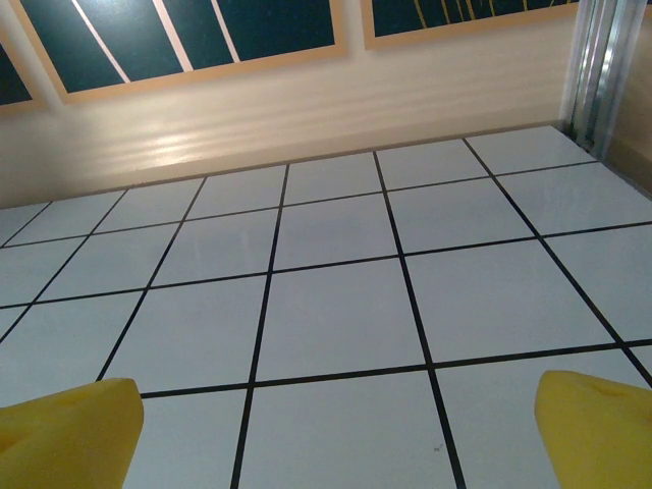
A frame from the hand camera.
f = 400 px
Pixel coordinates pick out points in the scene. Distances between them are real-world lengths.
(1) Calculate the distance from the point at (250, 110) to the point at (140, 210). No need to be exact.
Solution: 17 centimeters.
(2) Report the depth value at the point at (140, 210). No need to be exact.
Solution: 43 centimeters.
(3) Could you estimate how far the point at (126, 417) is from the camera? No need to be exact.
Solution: 9 centimeters.
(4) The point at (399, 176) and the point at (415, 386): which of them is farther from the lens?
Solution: The point at (399, 176).
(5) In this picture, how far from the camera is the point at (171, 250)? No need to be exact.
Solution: 36 centimeters.
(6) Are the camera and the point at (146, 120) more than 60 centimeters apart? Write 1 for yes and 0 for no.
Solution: 0
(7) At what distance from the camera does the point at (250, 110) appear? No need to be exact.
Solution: 46 centimeters.
